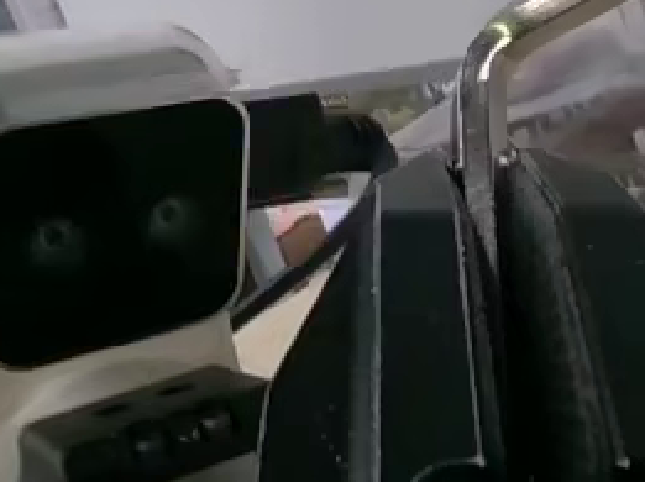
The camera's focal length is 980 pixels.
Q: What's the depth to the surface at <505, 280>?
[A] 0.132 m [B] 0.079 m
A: B
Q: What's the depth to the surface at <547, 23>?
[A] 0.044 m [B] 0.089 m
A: B
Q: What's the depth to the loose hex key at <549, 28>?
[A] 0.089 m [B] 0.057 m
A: A
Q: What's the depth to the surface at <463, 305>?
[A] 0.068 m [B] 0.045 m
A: A
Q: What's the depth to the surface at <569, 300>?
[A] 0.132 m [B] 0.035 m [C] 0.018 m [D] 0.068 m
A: D
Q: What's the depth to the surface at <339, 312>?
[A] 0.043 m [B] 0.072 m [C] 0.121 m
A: B
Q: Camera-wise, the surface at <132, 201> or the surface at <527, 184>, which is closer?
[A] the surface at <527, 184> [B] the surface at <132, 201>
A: A
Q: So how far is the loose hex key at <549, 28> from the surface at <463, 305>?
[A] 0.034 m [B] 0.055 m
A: A
